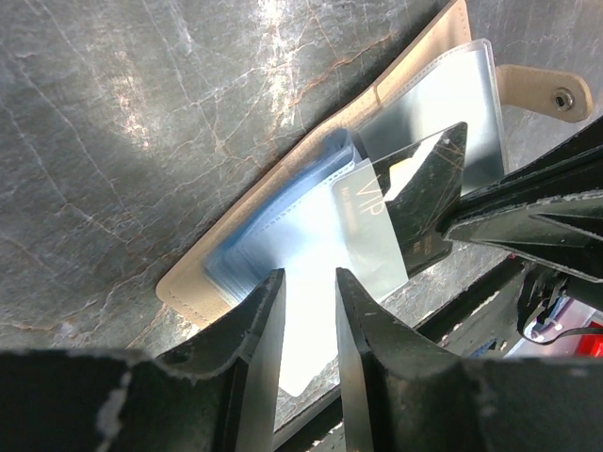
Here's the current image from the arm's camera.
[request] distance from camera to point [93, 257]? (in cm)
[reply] Approx. 11.2 cm.
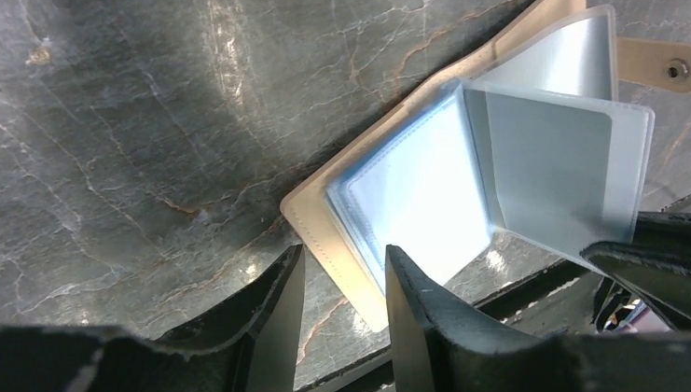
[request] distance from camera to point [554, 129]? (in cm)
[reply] Approx. 13.9 cm.
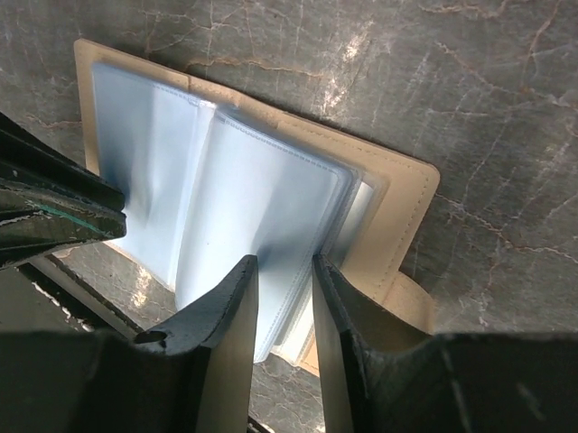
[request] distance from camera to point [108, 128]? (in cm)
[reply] Approx. 17.6 cm.
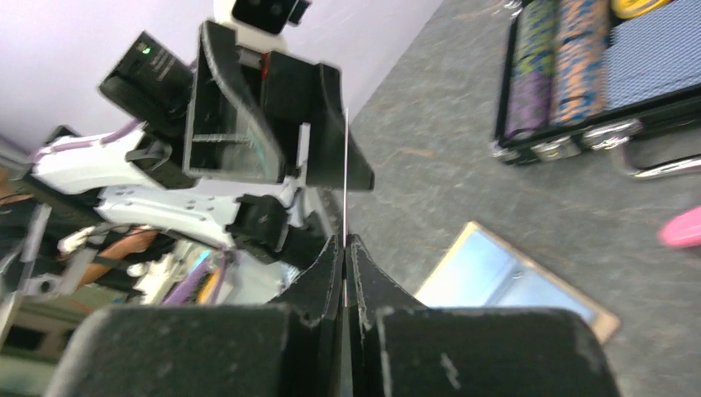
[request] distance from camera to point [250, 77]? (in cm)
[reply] Approx. 26.5 cm.
